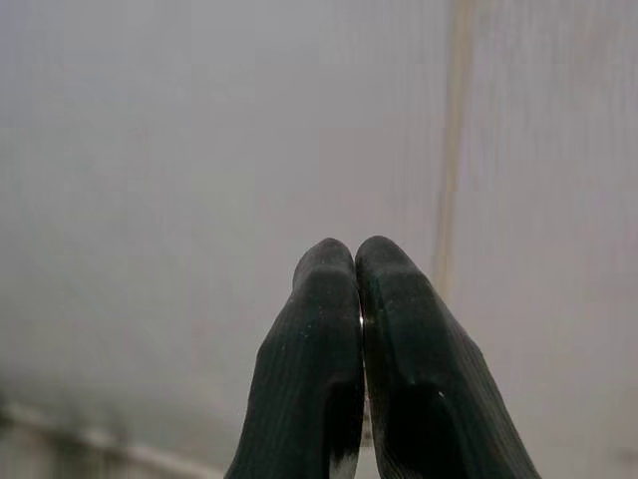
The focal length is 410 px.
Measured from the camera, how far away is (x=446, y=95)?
16.6 centimetres

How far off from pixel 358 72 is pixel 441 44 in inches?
1.35

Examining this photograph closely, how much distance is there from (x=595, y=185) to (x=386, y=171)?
90mm

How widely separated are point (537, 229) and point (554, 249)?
0.62 inches

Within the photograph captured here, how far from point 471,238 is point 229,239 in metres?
0.147

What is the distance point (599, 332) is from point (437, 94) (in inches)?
6.47

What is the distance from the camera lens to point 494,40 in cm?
14.8

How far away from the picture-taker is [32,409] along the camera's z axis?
0.800 m

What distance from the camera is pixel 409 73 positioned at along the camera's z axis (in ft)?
0.540

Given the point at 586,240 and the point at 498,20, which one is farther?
the point at 586,240

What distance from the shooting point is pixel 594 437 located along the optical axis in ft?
0.930

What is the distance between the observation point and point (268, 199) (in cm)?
23.1

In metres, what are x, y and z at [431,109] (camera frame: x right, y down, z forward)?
(0.047, -0.054, 0.172)

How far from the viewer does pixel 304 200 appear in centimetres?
22.4

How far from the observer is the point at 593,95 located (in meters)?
0.151

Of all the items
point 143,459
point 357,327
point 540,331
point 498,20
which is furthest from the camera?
point 143,459

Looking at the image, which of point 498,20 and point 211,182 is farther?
point 211,182

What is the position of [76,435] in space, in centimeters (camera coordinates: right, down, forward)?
(-51.8, 42.4, 85.7)

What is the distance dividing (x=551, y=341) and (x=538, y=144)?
0.130 m

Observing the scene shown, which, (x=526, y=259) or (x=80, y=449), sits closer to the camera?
(x=526, y=259)

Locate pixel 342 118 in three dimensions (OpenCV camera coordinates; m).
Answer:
(0.010, -0.054, 0.186)

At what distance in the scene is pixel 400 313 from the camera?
0.217 feet

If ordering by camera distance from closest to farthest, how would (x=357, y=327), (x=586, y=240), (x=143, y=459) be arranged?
(x=357, y=327) → (x=586, y=240) → (x=143, y=459)
